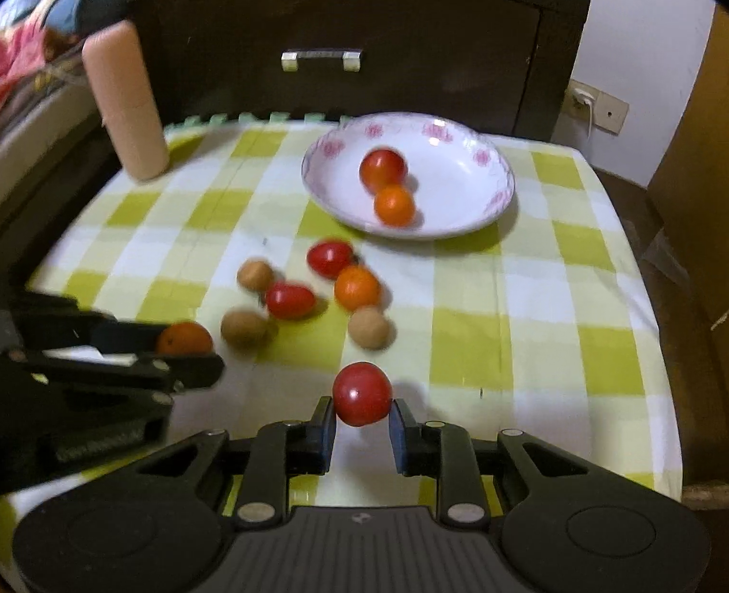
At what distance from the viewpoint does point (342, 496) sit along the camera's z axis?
0.175m

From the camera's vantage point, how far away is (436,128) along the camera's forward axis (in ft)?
1.114

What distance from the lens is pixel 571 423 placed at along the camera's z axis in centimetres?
19.3

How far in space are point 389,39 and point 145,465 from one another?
41.6 centimetres

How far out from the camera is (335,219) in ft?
0.986

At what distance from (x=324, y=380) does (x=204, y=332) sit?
0.265 feet

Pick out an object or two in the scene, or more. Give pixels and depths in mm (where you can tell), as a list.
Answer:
- white wall [644,43]
- tomato [361,393]: 138 mm

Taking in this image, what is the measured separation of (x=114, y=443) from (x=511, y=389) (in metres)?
0.214

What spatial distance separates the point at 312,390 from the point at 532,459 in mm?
157

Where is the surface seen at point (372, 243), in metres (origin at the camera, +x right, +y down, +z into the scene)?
(0.006, -0.042, 0.283)

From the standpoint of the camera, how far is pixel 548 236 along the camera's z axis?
0.288 metres

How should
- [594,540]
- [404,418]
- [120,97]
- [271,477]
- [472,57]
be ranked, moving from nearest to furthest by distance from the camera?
[594,540] → [271,477] → [404,418] → [120,97] → [472,57]

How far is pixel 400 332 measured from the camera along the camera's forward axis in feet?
0.776

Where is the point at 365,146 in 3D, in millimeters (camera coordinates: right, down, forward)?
(1, -153, 342)

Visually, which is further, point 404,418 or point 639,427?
point 639,427

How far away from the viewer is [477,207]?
0.289m

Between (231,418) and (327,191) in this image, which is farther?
(327,191)

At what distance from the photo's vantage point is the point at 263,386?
214 mm
